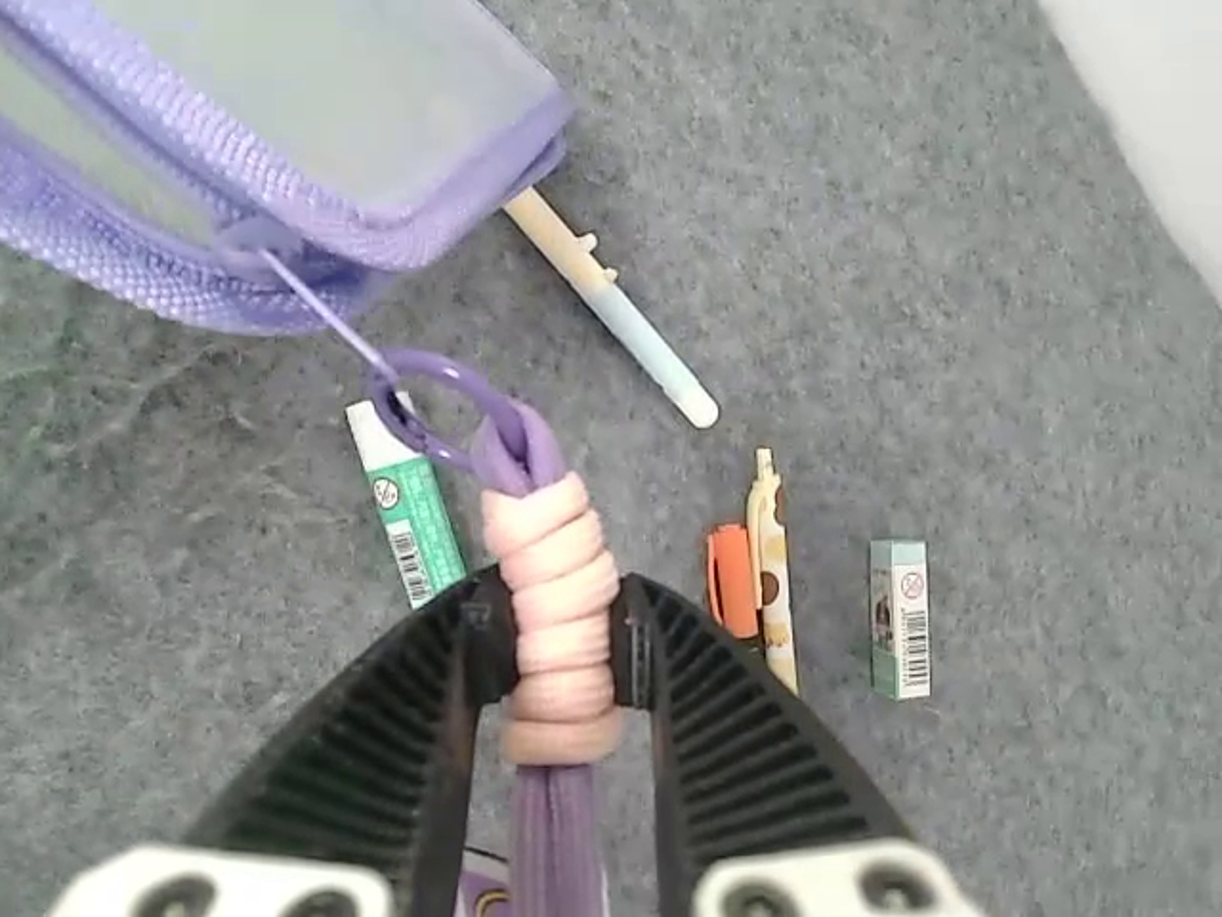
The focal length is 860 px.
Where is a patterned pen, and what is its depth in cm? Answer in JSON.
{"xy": [764, 574], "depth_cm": 31.5}
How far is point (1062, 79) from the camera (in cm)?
38.2
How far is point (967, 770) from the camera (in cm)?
35.5
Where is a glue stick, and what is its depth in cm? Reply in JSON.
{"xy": [403, 507], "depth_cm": 26.2}
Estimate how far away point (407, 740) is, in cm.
9.3
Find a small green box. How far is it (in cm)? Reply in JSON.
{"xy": [902, 614], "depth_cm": 32.8}
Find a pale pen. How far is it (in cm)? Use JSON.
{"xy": [613, 314], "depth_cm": 29.5}
